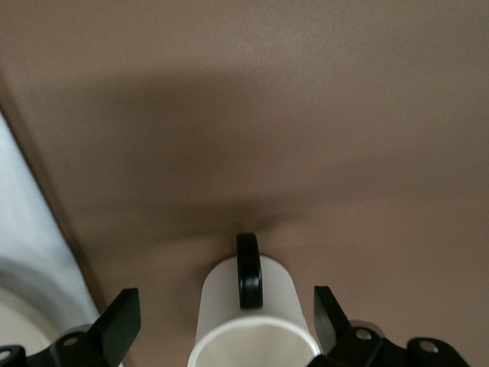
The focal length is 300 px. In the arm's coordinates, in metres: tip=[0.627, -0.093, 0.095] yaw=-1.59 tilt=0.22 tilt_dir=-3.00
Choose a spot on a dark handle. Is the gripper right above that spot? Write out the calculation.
Dark handle: at (247, 244)
Where the gripper would land: (228, 214)
Gap right in the image ≈ 0.014 m
Gap up in the image ≈ -0.009 m
Image right, in the arm's axes = (cos(yaw), sin(yaw)) = (cos(-1.59), sin(-1.59)) = (-0.019, -1.000)
Image up, in the arm's axes = (-sin(yaw), cos(yaw)) = (1.000, -0.019)
Move = gap right × image right + gap up × image up = 0.014 × (-0.019, -1.000) + (-0.009) × (1.000, -0.019) = (-0.009, -0.014) m
Goal = tip + move = (0.627, -0.093) + (-0.009, -0.014) = (0.618, -0.107) m
Distance to move = √((-0.009)² + (-0.014)²) = 0.017 m
Lined up (within 0.02 m)? 0.017 < 0.02, so yes
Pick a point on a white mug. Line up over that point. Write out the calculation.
White mug: at (269, 336)
Where the gripper would land: (228, 214)
Gap right in the image ≈ 0.028 m
Gap up in the image ≈ -0.061 m
Image right, in the arm's axes = (cos(yaw), sin(yaw)) = (cos(-1.59), sin(-1.59)) = (-0.019, -1.000)
Image up, in the arm's axes = (-sin(yaw), cos(yaw)) = (1.000, -0.019)
Move = gap right × image right + gap up × image up = 0.028 × (-0.019, -1.000) + (-0.061) × (1.000, -0.019) = (-0.062, -0.027) m
Goal = tip + move = (0.627, -0.093) + (-0.062, -0.027) = (0.565, -0.120) m
Distance to move = √((-0.062)² + (-0.027)²) = 0.068 m
Lined up to begin with (within 0.02 m)? 0.068 ≥ 0.02, so no
